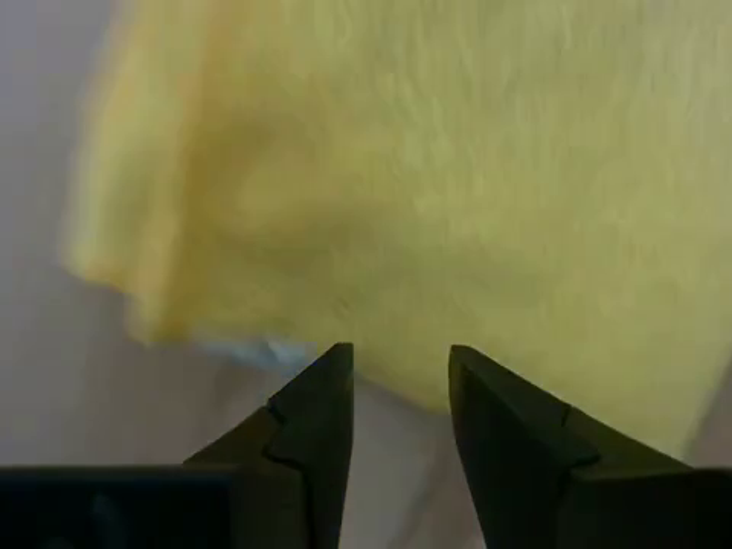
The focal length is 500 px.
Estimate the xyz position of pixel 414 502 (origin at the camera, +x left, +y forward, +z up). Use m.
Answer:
(-0.013, 0.132, -0.062)

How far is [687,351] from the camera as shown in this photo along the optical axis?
13.7cm

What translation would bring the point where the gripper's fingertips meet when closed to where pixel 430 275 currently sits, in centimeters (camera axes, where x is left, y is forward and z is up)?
(-0.8, 1.4, 2.0)

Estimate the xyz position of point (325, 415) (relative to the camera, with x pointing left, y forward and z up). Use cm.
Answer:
(0.6, 7.1, -2.0)

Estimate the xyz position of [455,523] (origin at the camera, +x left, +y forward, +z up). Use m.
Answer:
(-0.025, 0.135, -0.069)

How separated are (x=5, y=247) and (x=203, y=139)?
5.2 centimetres

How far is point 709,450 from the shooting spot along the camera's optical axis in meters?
0.142

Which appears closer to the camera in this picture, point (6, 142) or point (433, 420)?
point (6, 142)

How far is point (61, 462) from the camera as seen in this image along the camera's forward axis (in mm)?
118

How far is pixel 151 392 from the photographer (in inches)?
4.68

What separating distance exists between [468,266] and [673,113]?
6.6 cm

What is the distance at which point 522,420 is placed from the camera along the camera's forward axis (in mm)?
70

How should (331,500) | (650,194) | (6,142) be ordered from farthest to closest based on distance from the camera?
1. (650,194)
2. (6,142)
3. (331,500)

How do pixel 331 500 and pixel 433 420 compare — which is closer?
pixel 331 500

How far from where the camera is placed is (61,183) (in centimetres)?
11.0

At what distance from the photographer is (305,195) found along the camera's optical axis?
115mm

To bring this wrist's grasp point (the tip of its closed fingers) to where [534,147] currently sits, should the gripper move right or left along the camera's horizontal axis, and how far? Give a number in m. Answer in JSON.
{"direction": "right", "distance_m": 0.033}

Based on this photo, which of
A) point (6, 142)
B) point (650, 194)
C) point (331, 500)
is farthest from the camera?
point (650, 194)

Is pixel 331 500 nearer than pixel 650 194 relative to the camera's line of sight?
Yes

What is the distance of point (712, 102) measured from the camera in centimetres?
12.8

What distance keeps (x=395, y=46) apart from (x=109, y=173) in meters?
0.071

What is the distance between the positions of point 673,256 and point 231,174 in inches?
4.57

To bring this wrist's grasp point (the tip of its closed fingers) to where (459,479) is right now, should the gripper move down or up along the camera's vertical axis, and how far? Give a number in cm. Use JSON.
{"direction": "down", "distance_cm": 3.5}

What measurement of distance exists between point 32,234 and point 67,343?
0.027 m

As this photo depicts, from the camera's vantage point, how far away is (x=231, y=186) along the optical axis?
113mm

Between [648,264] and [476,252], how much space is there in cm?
4.8

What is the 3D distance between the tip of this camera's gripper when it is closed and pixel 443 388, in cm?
2.3
